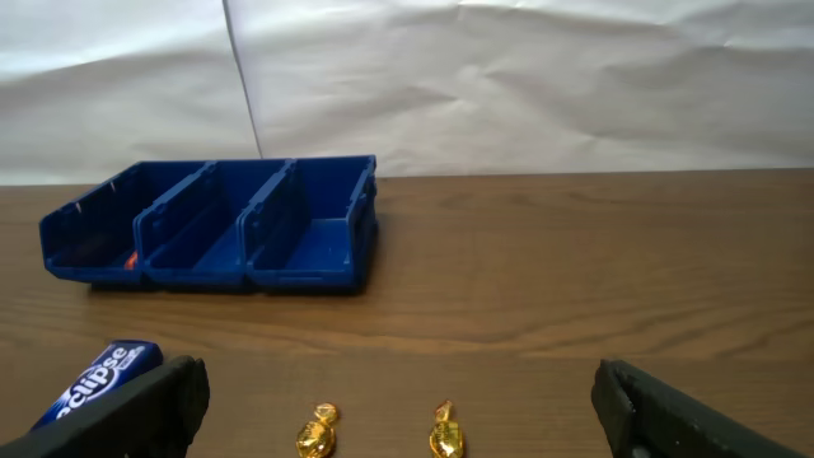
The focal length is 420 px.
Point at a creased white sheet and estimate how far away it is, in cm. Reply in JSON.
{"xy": [122, 94], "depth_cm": 58.9}
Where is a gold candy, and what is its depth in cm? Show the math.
Pixel: (318, 437)
Opposite edges: (301, 429), (333, 432)
Size in the image = sqrt((333 - 301)**2 + (432 - 429)**2) = 32 px
True size ~ 2.0 cm
Distance from the camera = focal length * true size / size in the image = 420 * 2.0 / 32 = 26.2 cm
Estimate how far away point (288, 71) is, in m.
0.542
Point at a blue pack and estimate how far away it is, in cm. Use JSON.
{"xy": [129, 358], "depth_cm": 30.0}
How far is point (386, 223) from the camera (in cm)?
49.7
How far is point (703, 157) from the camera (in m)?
0.551
